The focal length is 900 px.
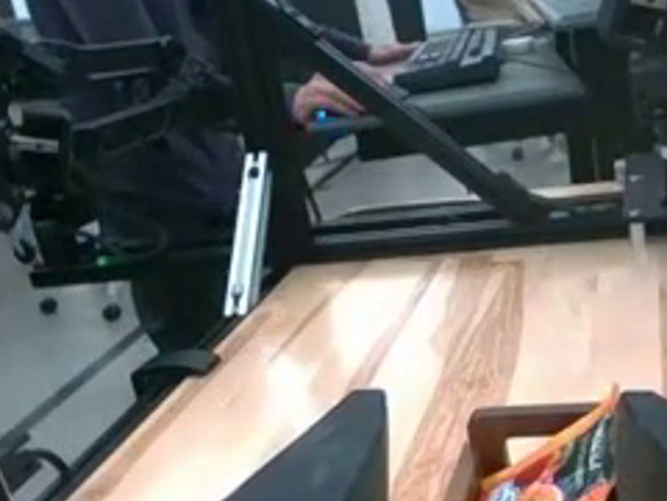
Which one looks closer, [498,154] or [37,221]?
[37,221]

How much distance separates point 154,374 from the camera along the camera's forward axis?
639 millimetres

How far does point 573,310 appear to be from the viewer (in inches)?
24.16

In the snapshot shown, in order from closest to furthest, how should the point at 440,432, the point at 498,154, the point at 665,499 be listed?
the point at 665,499 < the point at 440,432 < the point at 498,154

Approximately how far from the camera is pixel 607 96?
1071 millimetres

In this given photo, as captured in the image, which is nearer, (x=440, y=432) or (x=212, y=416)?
(x=440, y=432)

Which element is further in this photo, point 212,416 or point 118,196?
point 118,196

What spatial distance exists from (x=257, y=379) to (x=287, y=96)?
11.52 inches

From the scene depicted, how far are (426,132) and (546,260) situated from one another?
147 millimetres

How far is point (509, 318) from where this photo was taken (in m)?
0.621

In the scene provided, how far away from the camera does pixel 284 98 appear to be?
0.794m

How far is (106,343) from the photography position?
3.139m

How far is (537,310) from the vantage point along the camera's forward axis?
2.058 ft

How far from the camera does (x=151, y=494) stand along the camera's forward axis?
0.493 meters

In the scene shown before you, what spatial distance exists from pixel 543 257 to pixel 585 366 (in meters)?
0.202

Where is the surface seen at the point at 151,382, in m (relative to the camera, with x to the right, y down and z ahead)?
(-0.124, 0.091, 0.636)

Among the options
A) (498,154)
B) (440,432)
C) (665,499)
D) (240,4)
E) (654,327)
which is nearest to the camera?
(665,499)

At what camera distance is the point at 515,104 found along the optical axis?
1.105m

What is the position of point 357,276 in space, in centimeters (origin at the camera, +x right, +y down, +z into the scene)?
(2.2, 2.3, 77.0)

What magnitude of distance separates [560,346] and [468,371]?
0.200ft

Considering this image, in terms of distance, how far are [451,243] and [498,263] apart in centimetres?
6.5

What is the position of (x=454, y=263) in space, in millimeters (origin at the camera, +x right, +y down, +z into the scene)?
(102, 11, 751)

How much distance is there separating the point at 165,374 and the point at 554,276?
0.965 feet
